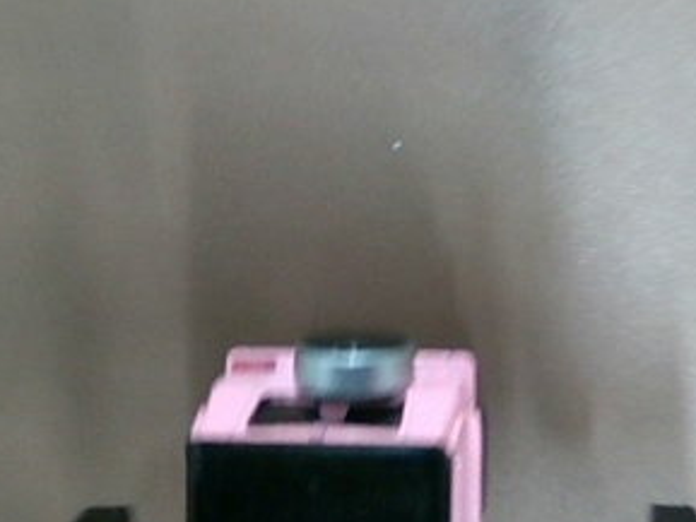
Q: The surface at (453, 309): more than 0.082 metres from the lens or not? Return a boolean.
A: True
Q: Looking at this photo, what's the depth of the surface at (480, 465)? Answer in a sentence.
A: Seen from the camera, the surface at (480, 465) lies at a depth of 0.181 metres.
Q: Under 0.31 metres from the camera, the surface at (174, 10)? Return a boolean.
A: True
Q: Depth estimate for the surface at (242, 212), please. Answer in a sentence.
A: From the lens, the surface at (242, 212) is about 0.185 metres away.
Q: Estimate the camera's range to the surface at (576, 92). Answer in a sentence.
A: The scene depth at the surface at (576, 92) is 0.173 metres.
Q: Report the point-to-point distance between the surface at (576, 92) and the surface at (174, 10). Answer in a sentence.
A: The estimated distance from the surface at (174, 10) to the surface at (576, 92) is 0.079 metres.
Q: what depth is the surface at (543, 417) at
Answer in a sentence.
A: The z-distance from the camera to the surface at (543, 417) is 0.183 metres.
